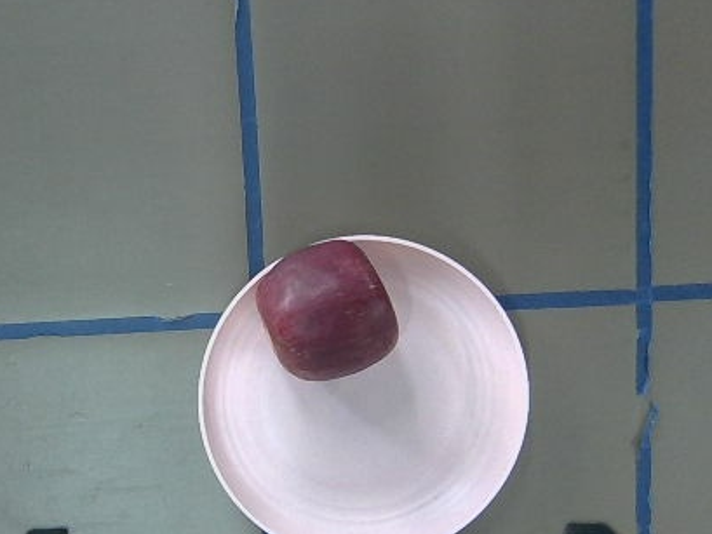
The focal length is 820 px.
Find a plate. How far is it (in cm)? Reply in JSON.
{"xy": [382, 458], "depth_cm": 51.3}
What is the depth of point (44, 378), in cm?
51.2
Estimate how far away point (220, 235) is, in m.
0.503
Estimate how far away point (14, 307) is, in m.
0.507
